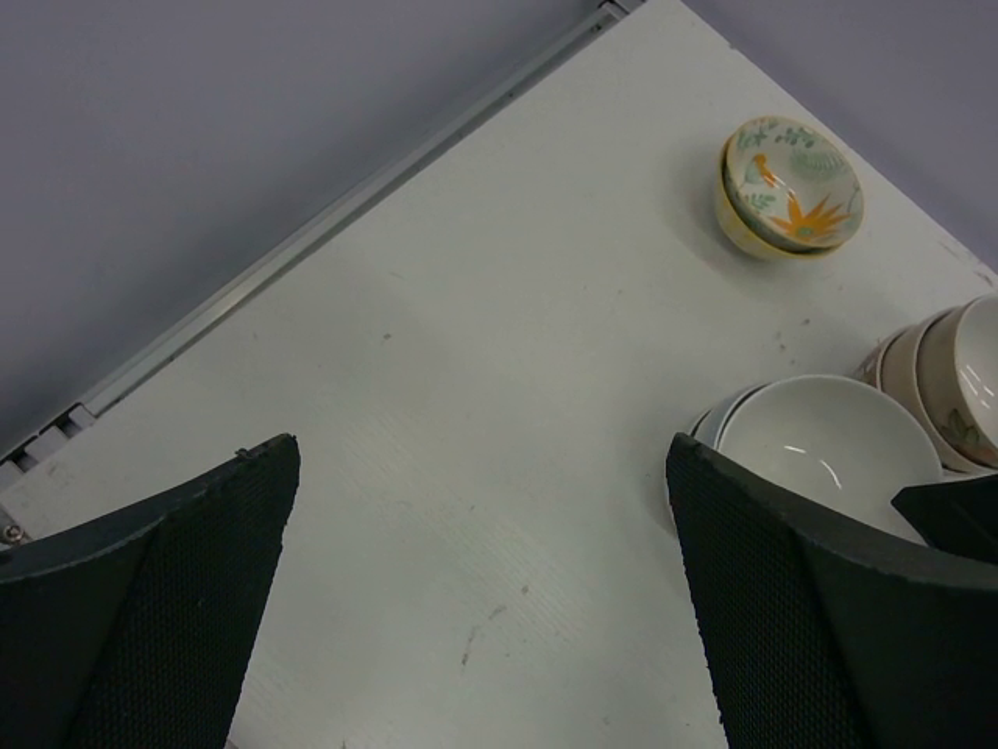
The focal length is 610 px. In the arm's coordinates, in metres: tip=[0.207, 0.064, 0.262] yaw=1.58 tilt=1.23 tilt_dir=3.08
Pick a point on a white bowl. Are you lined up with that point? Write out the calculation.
White bowl: pixel (819, 436)
Going straight down, the gripper lands at: (406, 568)
Offset right in the picture ≈ 0.243 m
Offset up in the picture ≈ 0.075 m
Picture right, in the arm's axes = (cos(yaw), sin(yaw)) = (cos(1.58), sin(1.58)) = (-0.009, 1.000)
Picture up, in the arm's axes = (-sin(yaw), cos(yaw)) = (-1.000, -0.009)
Move = offset right * picture right + offset up * picture up = 0.243 * (-0.009, 1.000) + 0.075 * (-1.000, -0.009) = (-0.077, 0.242) m
Goal = tip + move = (0.207, 0.064) + (-0.077, 0.242) = (0.130, 0.306) m
Distance to move = sqrt((-0.077)^2 + 0.242^2) = 0.254 m
Lined up (within 0.02 m)? 0.254 >= 0.02, so no
